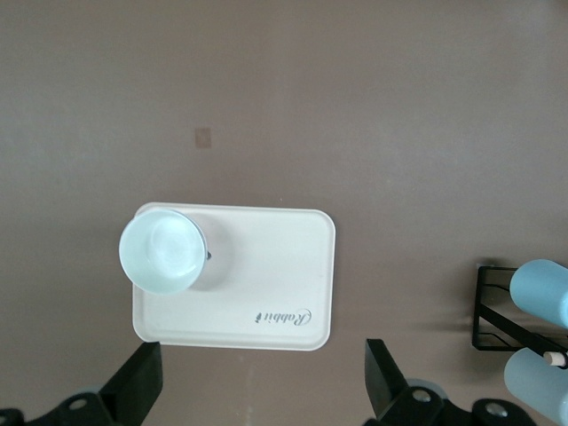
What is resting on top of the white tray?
A pale cup is on the left part of the tray.
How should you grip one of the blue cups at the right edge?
Gently, around its sides.
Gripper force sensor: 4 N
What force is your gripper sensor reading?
4 N
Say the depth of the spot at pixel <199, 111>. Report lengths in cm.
51.7 cm from the camera.
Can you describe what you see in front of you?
A pale cup sits on a white tray on a plain brownish surface, with two blue cups on a black rack to the right and black gripper parts along the bottom edge.
